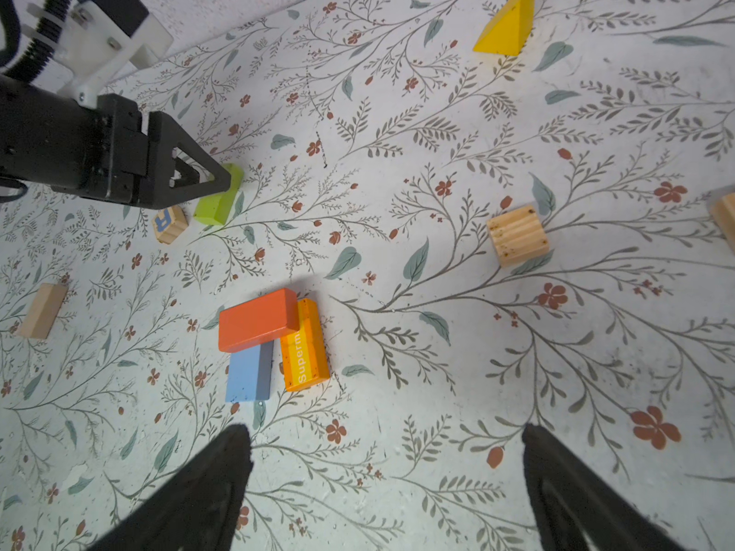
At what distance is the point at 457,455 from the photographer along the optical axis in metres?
0.180

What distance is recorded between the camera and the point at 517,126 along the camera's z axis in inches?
8.86

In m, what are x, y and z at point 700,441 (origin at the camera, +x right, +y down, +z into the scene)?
(0.161, 0.075, 0.139)

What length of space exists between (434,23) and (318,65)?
131 millimetres

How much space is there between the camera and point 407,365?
207 millimetres

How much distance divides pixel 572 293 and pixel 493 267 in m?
0.048

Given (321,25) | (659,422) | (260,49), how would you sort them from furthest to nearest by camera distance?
(260,49), (321,25), (659,422)

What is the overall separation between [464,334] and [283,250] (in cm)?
17.0

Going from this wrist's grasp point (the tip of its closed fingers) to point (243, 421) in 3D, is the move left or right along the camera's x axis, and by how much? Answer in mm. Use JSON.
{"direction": "left", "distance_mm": 100}

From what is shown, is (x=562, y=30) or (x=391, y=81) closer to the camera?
(x=562, y=30)

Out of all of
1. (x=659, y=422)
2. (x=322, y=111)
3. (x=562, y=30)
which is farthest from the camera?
(x=322, y=111)

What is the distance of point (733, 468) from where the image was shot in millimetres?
132

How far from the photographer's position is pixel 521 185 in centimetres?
21.1

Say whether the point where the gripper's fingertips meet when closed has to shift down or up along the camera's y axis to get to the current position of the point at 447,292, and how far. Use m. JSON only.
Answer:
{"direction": "up", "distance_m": 0.038}

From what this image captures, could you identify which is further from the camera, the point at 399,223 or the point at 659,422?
the point at 399,223

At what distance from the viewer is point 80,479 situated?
0.968ft

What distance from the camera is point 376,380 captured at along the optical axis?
212 mm

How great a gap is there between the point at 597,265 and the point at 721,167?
87 millimetres

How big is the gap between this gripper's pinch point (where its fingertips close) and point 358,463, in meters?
0.125

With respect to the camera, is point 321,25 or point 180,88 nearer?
point 321,25

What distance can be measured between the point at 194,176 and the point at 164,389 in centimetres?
19.1

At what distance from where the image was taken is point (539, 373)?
17.4cm

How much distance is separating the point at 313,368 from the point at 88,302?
1.058 feet

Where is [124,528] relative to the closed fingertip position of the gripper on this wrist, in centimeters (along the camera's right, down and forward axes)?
(-5.1, -0.3, -3.3)

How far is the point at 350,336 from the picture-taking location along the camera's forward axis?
22.9 centimetres

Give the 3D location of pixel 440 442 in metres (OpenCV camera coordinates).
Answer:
(0.045, 0.095, 0.185)

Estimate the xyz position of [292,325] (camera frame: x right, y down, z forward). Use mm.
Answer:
(-53, 33, 225)
